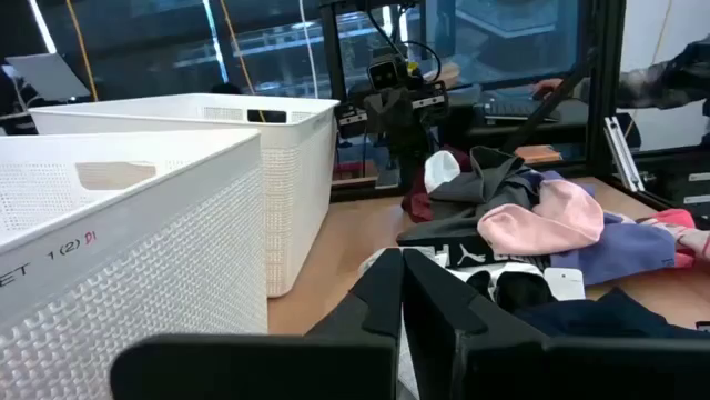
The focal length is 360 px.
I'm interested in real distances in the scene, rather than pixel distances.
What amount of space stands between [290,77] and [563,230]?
124.44 inches

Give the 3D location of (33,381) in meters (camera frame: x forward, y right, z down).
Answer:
(0.106, -0.096, 0.053)

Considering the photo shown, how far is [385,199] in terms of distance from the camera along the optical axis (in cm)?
75.4

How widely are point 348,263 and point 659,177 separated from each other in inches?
25.29

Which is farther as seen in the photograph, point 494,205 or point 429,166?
point 429,166

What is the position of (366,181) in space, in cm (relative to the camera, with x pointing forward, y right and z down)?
(84.4, 2.0, -5.2)

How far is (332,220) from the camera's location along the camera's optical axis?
0.69m

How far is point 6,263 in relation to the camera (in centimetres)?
9.5

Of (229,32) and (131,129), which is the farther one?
(229,32)

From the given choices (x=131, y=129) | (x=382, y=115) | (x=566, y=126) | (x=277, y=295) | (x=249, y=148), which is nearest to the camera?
(x=249, y=148)

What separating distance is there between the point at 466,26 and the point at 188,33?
245.0cm

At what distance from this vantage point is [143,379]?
0.04 meters

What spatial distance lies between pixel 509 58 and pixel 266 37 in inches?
80.36

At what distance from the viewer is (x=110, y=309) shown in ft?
0.43

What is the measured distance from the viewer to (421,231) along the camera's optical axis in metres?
0.46

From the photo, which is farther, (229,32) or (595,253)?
(229,32)

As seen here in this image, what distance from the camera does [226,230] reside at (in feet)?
0.74

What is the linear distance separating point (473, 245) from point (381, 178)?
1.418 feet

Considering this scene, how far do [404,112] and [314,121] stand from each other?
171 mm

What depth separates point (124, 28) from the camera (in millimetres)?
3215

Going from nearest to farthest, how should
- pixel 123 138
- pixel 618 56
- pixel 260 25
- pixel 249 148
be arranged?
1. pixel 249 148
2. pixel 123 138
3. pixel 618 56
4. pixel 260 25

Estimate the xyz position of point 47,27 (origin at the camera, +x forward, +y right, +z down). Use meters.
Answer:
(3.256, -2.844, -1.613)

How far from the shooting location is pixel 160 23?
125.27 inches
